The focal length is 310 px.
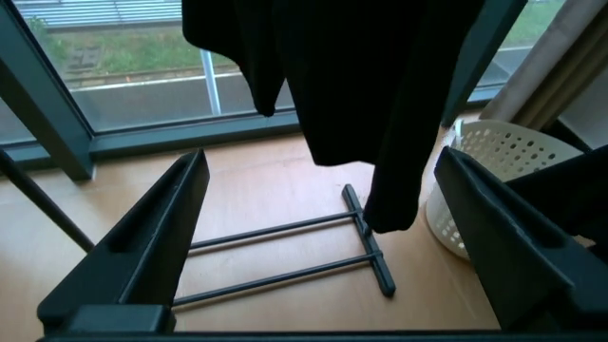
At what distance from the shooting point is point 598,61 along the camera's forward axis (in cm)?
98.7

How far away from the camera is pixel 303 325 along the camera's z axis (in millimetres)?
866

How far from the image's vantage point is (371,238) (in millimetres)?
1032

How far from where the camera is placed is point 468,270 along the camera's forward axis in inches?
39.07

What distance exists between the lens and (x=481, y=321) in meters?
0.890

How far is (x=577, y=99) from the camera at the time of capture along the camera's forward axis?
1141 mm
